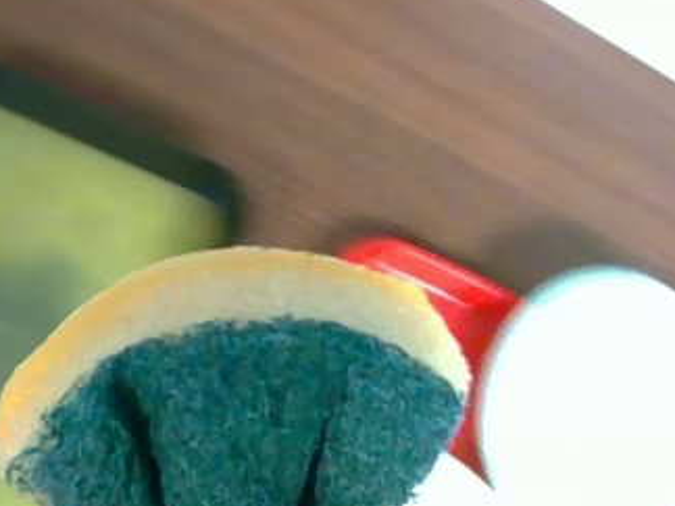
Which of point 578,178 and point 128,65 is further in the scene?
point 578,178

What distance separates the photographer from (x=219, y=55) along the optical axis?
0.415 m

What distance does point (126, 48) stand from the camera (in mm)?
392

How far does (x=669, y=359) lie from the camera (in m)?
0.477

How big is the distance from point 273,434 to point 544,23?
514mm

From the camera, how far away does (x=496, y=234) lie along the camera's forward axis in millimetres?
470

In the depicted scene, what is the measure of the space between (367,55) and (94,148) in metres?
0.190

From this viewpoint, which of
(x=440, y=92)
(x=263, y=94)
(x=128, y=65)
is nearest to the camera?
(x=128, y=65)

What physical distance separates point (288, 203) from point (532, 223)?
0.576 feet

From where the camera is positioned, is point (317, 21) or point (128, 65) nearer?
point (128, 65)

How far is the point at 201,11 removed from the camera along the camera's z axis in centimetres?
41.6

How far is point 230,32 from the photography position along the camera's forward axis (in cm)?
42.0

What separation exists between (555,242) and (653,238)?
3.41 inches

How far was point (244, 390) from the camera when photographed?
6.2cm

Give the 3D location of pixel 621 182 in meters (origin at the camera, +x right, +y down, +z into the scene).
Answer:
(0.202, -0.050, 0.520)

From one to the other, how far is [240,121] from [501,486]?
0.270 m

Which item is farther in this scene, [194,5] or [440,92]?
[440,92]

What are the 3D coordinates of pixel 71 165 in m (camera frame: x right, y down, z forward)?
(-0.147, -0.049, 0.363)

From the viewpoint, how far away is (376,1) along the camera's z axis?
467 millimetres

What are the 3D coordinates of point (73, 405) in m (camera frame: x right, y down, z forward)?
(-0.024, 0.014, 0.058)

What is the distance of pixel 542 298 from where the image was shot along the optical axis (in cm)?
42.8

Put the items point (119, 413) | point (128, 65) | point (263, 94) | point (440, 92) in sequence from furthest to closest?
point (440, 92) → point (263, 94) → point (128, 65) → point (119, 413)

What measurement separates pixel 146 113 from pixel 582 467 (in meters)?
0.353
